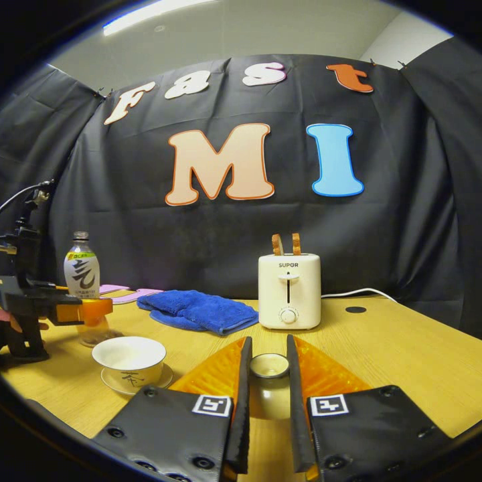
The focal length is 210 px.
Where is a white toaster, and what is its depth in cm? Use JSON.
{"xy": [288, 272], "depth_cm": 42.7}
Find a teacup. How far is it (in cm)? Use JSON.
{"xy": [130, 355], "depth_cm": 18.2}
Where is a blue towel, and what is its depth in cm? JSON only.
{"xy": [193, 310], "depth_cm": 48.5}
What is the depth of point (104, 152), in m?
0.710
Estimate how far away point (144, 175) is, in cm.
72.0
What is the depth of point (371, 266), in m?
0.701
